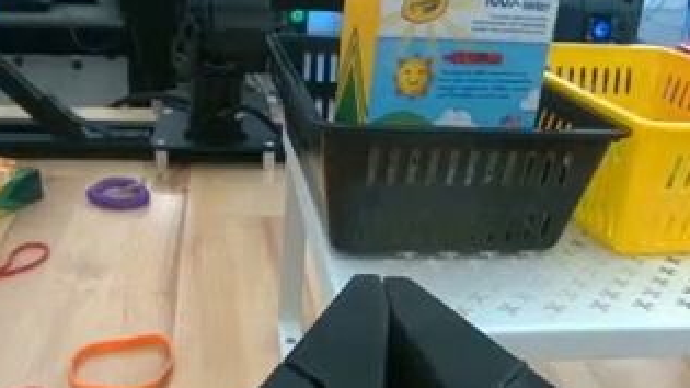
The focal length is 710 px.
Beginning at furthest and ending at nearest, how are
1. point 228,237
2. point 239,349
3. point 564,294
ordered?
1. point 228,237
2. point 239,349
3. point 564,294

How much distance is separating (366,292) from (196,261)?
44.6 cm

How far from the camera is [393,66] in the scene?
9.21 inches

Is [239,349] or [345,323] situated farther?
[239,349]

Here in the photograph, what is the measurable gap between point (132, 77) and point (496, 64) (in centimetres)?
97.8

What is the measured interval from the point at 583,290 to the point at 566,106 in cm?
7.4

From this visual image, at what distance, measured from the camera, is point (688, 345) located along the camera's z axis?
0.772ft

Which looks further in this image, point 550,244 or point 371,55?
point 550,244

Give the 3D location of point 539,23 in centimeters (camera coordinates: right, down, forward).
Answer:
(6.8, -6.0, 25.0)

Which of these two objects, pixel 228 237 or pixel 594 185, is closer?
pixel 594 185

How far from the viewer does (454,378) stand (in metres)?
0.07

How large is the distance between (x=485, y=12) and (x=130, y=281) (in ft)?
1.13

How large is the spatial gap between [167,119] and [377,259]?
55.7cm

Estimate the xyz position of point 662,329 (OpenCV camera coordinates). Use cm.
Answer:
(10.2, 4.4, 23.1)

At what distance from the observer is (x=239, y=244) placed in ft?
1.84

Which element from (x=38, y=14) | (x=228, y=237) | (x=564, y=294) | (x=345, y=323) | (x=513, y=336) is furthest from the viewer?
(x=38, y=14)

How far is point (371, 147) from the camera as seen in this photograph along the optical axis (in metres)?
0.23

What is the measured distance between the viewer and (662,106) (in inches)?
15.56

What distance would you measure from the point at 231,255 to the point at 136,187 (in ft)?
0.49

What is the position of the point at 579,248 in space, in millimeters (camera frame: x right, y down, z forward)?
(90, 21, 277)

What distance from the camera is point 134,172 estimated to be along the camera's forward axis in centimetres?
68.0

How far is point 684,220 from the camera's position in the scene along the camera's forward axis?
0.27 meters

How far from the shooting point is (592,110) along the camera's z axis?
264mm
